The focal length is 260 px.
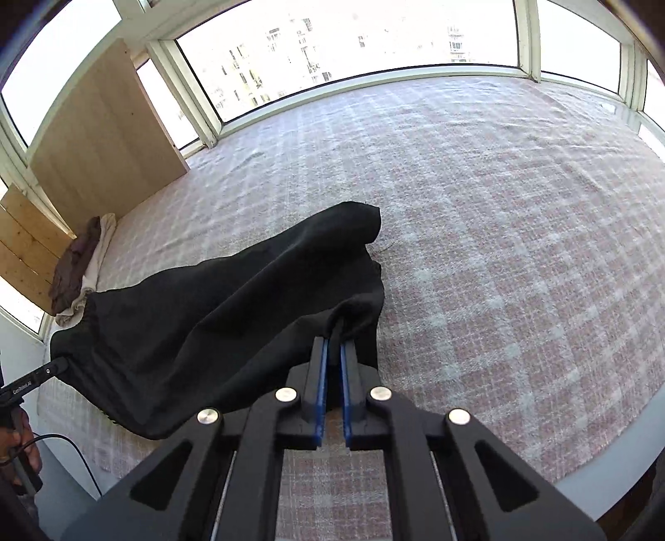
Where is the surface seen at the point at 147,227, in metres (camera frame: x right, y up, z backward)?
(-0.365, 0.100, -0.402)

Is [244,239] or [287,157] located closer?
[244,239]

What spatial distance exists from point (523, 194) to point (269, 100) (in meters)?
0.568

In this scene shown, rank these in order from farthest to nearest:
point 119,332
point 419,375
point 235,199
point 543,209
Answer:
1. point 235,199
2. point 119,332
3. point 543,209
4. point 419,375

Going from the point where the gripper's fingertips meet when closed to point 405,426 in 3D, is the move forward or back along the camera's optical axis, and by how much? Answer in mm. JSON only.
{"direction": "back", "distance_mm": 68}

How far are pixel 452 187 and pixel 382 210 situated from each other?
0.262ft

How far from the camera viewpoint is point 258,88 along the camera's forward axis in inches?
18.31

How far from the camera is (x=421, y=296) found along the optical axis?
182 mm

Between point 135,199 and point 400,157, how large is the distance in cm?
63.4

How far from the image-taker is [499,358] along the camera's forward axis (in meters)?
0.141

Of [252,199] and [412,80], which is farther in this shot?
[412,80]

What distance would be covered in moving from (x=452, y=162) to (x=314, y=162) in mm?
178

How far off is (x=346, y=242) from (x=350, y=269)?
21mm

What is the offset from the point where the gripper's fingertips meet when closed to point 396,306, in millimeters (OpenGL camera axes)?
(45, 16, -55)

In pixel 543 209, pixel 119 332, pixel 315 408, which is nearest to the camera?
pixel 315 408

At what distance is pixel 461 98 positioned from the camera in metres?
0.345

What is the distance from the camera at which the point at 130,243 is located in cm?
39.9

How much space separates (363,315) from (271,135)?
0.435 meters

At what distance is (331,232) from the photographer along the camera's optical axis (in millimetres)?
196

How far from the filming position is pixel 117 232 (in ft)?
1.550

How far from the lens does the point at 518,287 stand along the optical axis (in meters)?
0.160

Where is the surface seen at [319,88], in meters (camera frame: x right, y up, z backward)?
(-0.033, 0.438, -0.480)

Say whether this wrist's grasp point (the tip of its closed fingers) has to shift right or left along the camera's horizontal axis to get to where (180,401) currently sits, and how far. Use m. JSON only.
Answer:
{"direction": "left", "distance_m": 0.134}

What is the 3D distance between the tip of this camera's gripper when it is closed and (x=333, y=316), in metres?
0.017

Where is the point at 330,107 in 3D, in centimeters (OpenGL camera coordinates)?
(-0.7, 33.8, -43.2)

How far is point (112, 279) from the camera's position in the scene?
0.355 meters

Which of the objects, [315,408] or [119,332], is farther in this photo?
[119,332]
